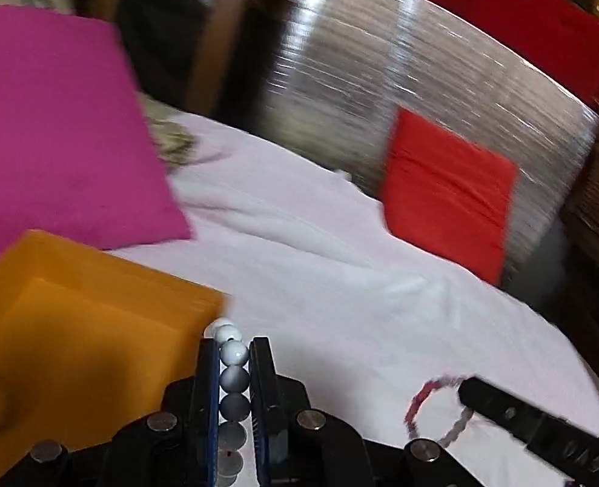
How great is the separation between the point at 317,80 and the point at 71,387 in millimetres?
980

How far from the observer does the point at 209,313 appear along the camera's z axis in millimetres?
317

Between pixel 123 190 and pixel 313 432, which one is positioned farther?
pixel 123 190

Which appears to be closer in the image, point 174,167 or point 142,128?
point 142,128

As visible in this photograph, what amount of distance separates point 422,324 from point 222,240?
323 mm

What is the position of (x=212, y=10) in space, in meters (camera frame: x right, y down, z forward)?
(-0.177, -0.552, 0.735)

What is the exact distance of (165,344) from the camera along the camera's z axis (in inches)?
12.27

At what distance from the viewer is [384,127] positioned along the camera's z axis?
1.025 m

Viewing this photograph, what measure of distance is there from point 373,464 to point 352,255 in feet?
1.841

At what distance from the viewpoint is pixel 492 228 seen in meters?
0.917

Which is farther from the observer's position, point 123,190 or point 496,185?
point 496,185

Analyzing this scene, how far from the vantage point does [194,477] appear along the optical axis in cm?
6.1

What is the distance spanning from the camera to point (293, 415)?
81mm

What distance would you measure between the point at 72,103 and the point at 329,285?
0.416m

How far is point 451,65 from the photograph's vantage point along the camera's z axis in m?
0.909

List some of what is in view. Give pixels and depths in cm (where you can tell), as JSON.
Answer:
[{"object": "orange box", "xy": [35, 341], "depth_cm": 25.3}, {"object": "magenta cushion", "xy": [11, 141], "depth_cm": 28.0}, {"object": "white bead bracelet", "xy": [233, 353]}]

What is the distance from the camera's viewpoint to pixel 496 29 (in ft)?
2.721

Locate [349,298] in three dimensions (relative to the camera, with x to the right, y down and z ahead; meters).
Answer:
(0.071, 0.076, 0.517)
